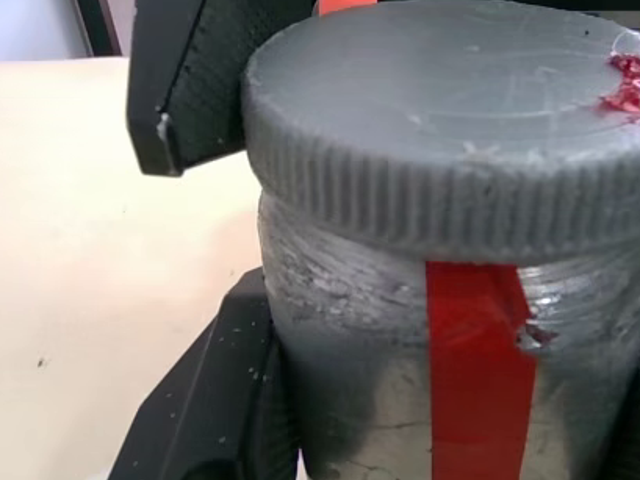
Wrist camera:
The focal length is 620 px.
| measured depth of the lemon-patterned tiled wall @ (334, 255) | Not in the image |
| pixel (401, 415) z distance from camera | 0.063 m |
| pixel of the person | No person in this image |
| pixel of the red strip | (481, 441) |
